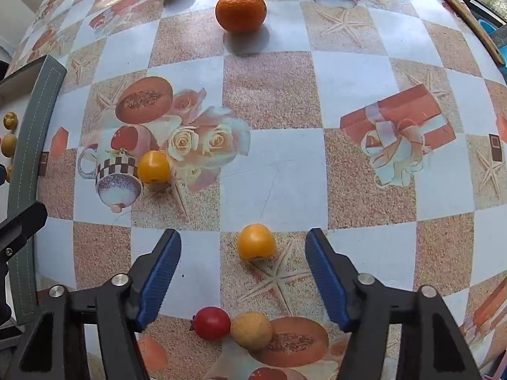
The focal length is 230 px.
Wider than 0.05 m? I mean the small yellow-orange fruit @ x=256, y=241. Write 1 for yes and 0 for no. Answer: 0
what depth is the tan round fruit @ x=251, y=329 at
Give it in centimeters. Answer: Its depth is about 10.9 cm.
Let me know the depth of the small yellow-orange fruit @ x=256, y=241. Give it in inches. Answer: Maybe 4.7 in.
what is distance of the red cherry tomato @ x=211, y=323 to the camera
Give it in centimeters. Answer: It's about 11.4 cm away.
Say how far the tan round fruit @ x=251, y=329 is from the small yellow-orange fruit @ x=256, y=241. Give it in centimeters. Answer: ~5.2 cm
